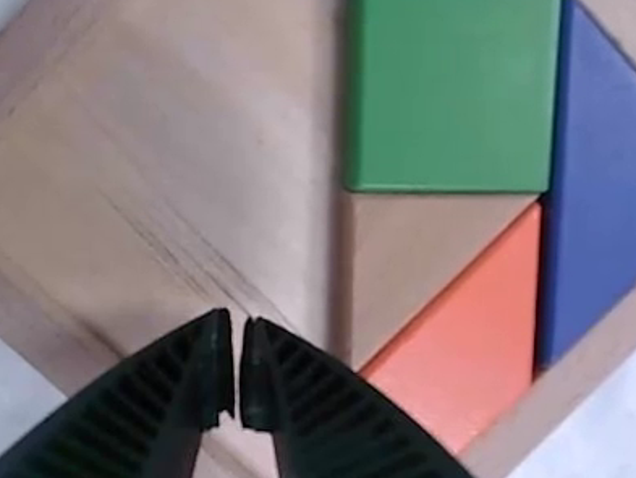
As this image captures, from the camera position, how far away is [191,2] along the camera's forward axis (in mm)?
125

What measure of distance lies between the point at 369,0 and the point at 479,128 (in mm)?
29

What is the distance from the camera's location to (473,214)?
0.131 m

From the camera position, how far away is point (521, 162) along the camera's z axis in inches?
5.12

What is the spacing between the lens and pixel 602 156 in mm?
132

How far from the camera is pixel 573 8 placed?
0.128m

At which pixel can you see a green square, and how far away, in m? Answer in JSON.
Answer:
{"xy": [447, 83], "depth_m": 0.126}

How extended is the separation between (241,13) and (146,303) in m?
0.055

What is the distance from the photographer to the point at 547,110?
0.130 m

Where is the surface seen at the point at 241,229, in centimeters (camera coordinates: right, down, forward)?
(-1.4, -0.2, 13.2)

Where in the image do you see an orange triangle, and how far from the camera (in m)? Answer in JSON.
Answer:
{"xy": [460, 342], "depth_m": 0.134}

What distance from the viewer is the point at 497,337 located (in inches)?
5.30

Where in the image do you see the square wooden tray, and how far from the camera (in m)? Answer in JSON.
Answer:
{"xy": [72, 132], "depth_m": 0.125}

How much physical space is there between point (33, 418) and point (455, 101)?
96 mm

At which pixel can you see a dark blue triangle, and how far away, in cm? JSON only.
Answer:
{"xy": [630, 180], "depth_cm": 13.4}

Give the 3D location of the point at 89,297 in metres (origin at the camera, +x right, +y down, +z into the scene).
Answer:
(-0.041, 0.011, 0.130)

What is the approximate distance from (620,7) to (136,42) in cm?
8.4

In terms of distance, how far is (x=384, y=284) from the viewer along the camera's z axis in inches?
5.14
